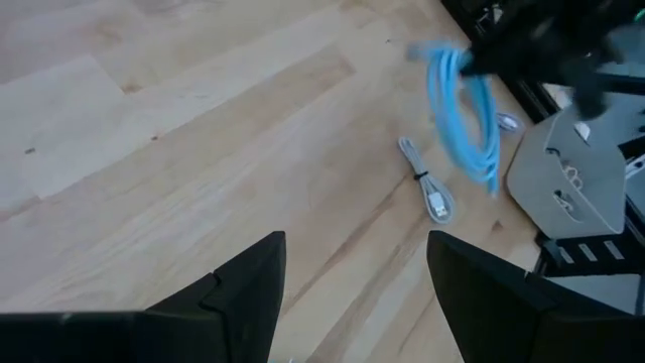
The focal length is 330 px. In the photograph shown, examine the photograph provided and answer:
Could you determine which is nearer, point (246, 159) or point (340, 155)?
point (246, 159)

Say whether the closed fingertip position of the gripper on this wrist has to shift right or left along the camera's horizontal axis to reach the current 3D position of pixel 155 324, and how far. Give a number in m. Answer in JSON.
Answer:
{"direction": "left", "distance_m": 0.031}

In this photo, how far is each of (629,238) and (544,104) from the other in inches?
11.48

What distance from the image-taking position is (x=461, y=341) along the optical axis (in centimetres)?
8.6

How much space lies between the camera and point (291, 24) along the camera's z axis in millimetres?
401

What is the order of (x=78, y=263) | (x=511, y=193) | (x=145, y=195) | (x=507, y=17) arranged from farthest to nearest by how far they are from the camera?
(x=511, y=193) → (x=507, y=17) → (x=145, y=195) → (x=78, y=263)

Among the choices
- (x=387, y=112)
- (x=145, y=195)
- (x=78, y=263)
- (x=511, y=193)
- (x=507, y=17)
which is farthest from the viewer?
(x=511, y=193)

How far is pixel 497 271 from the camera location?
0.075 meters

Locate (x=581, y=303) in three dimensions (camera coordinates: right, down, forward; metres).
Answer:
(0.048, 0.022, 0.061)

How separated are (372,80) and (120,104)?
0.295m

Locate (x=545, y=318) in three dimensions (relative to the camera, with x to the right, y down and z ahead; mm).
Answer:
(39, 23, 57)

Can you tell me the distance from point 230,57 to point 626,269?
0.793 metres

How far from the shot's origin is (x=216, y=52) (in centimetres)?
34.0

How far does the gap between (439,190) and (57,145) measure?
0.400m

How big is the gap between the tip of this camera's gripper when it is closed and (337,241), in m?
0.230

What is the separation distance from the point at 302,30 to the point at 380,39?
0.417 ft

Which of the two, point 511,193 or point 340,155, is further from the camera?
point 511,193

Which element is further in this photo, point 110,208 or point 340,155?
point 340,155

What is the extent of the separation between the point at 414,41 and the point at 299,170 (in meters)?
0.313

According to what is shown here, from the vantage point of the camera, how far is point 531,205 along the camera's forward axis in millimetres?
475

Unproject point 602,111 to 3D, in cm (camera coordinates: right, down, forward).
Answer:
(22.4, -5.9, 26.1)

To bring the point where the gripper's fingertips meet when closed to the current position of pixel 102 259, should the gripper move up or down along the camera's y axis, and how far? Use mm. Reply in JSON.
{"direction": "down", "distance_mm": 37}

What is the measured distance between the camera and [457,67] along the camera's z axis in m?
0.330

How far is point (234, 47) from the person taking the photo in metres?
0.352

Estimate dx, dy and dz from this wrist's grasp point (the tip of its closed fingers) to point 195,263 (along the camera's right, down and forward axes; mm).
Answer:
(-118, 46, 159)

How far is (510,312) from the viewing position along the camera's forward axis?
0.066 metres

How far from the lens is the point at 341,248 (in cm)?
33.5
